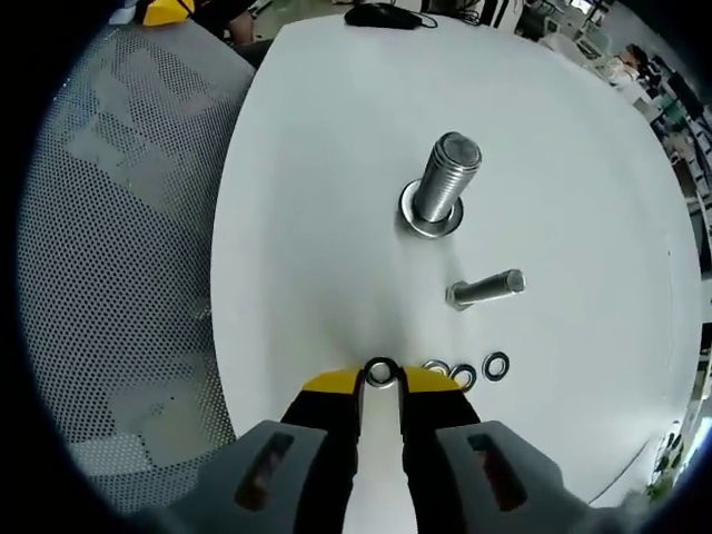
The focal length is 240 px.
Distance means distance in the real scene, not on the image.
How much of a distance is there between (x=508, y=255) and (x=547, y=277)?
3.9 centimetres

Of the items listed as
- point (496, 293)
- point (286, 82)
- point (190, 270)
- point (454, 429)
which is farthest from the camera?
point (286, 82)

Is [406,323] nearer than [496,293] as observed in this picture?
No

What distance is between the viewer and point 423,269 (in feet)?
0.449

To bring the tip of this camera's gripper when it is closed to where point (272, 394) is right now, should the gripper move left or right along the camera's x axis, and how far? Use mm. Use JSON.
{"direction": "left", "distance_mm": 73}

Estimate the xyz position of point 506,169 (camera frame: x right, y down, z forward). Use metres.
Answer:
(0.108, -0.077, 0.152)

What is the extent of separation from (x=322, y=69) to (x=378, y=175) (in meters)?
0.161

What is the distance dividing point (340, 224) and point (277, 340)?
0.268ft

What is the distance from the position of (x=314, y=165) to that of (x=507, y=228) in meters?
0.143

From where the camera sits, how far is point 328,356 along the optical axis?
127 mm

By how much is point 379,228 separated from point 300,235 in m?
0.049

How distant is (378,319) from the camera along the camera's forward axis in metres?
0.131

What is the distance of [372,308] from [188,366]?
151 mm

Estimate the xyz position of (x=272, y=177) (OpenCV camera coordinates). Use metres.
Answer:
(-0.071, -0.065, 0.151)

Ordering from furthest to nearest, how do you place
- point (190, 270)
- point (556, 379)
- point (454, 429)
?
1. point (190, 270)
2. point (556, 379)
3. point (454, 429)

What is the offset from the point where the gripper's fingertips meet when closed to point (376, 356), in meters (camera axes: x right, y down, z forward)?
(-0.008, -0.004, 0.000)

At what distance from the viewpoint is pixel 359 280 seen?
5.35 inches

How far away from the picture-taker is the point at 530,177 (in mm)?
151

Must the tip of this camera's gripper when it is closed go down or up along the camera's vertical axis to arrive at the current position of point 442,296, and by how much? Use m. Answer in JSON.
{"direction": "up", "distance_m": 0.038}

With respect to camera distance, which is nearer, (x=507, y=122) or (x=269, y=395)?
(x=269, y=395)

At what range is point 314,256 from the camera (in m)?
0.139

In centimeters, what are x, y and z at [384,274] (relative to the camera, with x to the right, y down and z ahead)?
(0.8, 0.5, 13.7)

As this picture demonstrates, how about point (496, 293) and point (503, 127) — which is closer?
point (496, 293)

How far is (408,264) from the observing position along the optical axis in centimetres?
13.8

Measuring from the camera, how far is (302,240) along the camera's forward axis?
0.463 ft

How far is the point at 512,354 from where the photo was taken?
12.5cm

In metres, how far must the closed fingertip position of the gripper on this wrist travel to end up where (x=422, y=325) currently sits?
0.029
